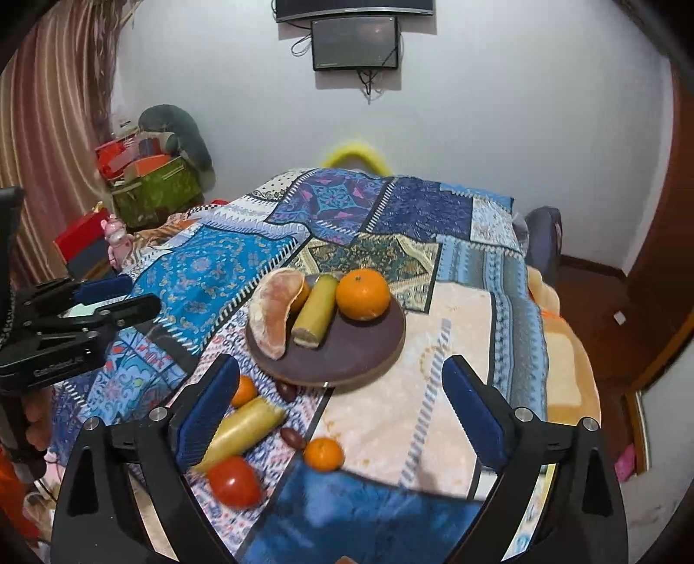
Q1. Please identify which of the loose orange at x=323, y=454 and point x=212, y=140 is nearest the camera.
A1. loose orange at x=323, y=454

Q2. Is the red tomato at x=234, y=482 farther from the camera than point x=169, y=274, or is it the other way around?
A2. point x=169, y=274

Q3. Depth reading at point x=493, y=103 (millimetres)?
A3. 894

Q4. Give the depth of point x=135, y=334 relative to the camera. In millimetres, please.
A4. 329

